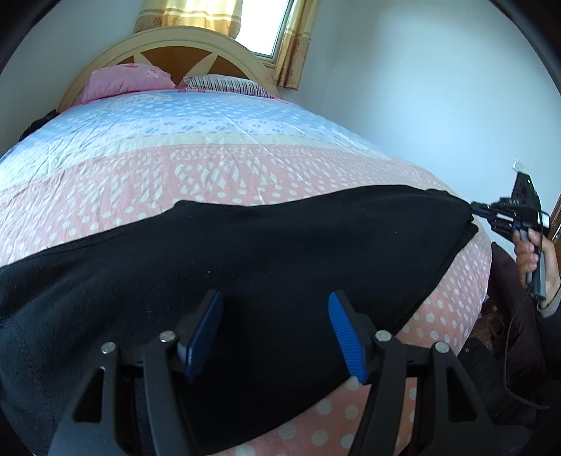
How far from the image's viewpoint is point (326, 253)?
17.2 cm

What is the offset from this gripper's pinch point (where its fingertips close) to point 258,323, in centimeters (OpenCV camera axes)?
(-0.9, 1.3, -1.4)

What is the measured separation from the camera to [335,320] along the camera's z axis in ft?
0.335

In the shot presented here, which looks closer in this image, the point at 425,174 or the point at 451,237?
the point at 451,237

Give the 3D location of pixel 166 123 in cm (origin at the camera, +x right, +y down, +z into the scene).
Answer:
(-23.4, -25.5, 37.9)

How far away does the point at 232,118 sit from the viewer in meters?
0.521

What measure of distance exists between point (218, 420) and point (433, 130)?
1899mm

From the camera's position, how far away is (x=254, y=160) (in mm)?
313

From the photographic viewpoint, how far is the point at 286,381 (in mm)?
95

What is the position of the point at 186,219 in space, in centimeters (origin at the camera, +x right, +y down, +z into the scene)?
(-6.9, -1.6, 15.9)

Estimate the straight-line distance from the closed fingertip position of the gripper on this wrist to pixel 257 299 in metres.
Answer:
0.010

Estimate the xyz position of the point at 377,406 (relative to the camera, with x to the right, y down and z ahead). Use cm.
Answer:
(2.8, 4.5, 4.0)

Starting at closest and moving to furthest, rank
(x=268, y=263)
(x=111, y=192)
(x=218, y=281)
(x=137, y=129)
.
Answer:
(x=218, y=281) < (x=268, y=263) < (x=111, y=192) < (x=137, y=129)

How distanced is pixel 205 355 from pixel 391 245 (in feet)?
0.664

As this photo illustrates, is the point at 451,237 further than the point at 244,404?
Yes

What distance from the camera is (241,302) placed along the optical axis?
0.404 feet

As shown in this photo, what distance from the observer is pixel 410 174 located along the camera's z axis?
55.0cm

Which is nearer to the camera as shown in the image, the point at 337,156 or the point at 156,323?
the point at 156,323

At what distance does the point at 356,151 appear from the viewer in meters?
0.567

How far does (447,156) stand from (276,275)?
5.690 ft

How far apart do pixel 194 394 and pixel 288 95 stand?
2.285m

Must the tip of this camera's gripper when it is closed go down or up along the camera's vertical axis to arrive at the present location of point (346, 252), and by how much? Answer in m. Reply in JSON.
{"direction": "up", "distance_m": 0.024}

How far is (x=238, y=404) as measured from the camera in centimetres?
8.1

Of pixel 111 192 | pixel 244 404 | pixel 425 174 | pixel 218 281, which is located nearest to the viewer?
pixel 244 404

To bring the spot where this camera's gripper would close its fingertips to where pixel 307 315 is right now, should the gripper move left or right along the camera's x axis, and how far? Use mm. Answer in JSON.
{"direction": "right", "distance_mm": 21}

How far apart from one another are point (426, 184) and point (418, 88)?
1425mm

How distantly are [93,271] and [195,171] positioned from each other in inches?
7.21
